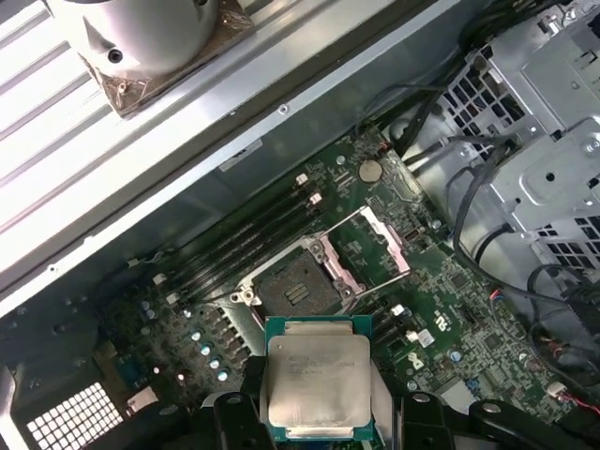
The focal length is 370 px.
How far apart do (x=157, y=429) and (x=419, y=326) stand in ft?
0.874

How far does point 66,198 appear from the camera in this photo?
14.13 inches

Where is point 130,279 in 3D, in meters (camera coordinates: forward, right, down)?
(0.320, -0.144, 0.044)

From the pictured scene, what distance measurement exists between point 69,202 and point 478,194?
1.273 feet

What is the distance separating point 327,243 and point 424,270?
0.292 feet

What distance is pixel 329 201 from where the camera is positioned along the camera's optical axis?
32.9 centimetres

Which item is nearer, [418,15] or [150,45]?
[418,15]

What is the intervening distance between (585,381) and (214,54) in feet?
1.443

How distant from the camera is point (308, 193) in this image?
0.318 m

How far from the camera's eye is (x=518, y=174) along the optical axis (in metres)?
0.245

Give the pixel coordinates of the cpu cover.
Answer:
(391,246)

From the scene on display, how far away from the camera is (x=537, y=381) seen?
1.031 ft

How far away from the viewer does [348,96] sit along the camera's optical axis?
0.247 meters

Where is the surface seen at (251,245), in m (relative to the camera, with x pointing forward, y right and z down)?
(0.325, -0.040, 0.014)

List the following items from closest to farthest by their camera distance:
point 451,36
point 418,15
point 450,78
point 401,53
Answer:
point 418,15, point 401,53, point 451,36, point 450,78

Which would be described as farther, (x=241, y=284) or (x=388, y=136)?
(x=388, y=136)

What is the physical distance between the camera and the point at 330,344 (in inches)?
6.19

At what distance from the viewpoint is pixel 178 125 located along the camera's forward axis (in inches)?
14.19
